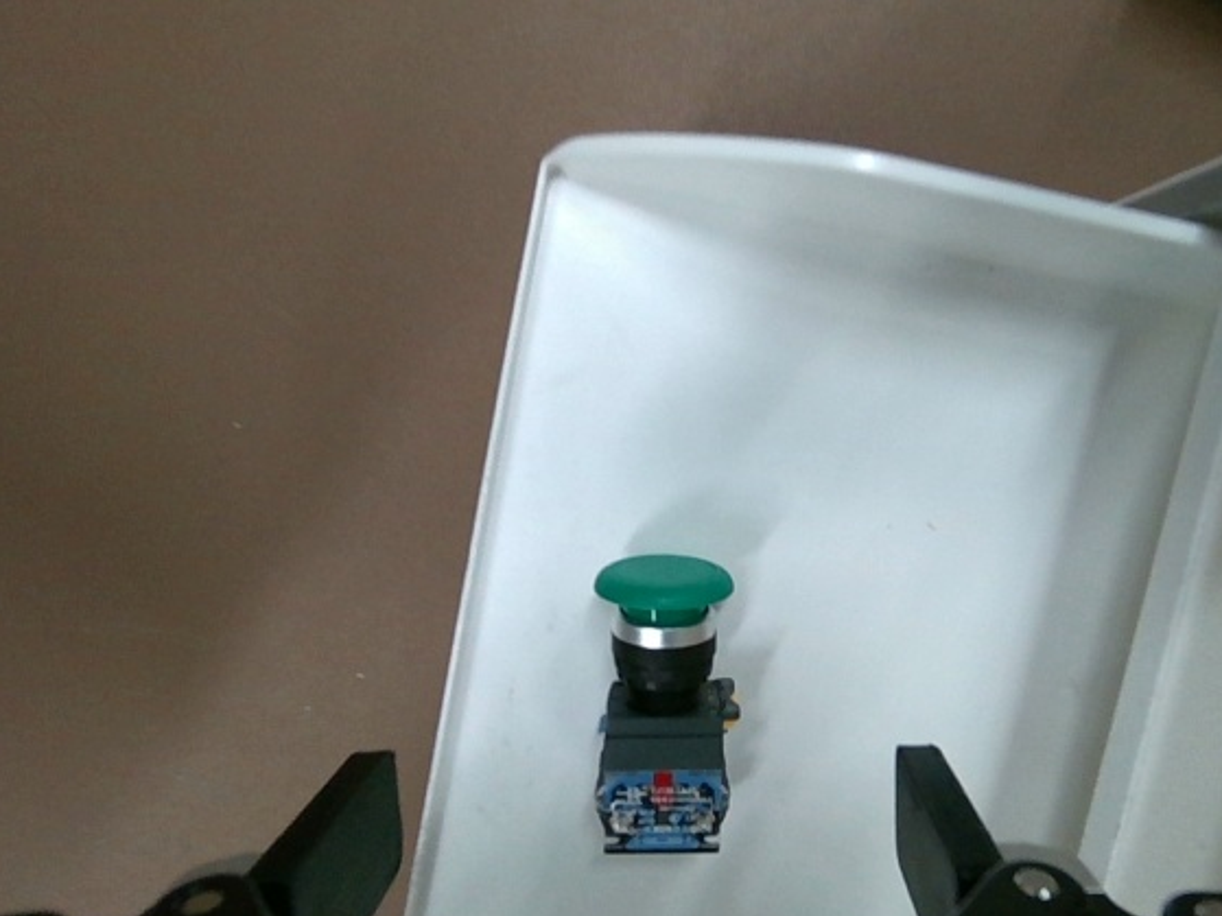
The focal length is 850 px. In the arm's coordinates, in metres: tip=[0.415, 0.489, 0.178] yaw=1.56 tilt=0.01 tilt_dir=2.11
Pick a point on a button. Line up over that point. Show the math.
Button: pixel (661, 685)
Going straight down, the gripper lands at: (657, 655)
Error right in the image ≈ 0.001 m
Error up in the image ≈ -0.009 m
Image right, in the arm's axes = (cos(yaw), sin(yaw)) = (cos(1.56), sin(1.56)) = (0.011, 1.000)
Image up, in the arm's axes = (-sin(yaw), cos(yaw)) = (-1.000, 0.011)
Move = error right × image right + error up × image up = 0.001 × (0.011, 1.000) + (-0.009) × (-1.000, 0.011) = (0.009, 0.001) m
New position = tip + move = (0.415, 0.489) + (0.009, 0.001) = (0.424, 0.490) m
Distance to move = √(0.009² + 0.001²) = 0.009 m
Lined up to begin with (within 0.02 m)? 0.009 < 0.02, so yes
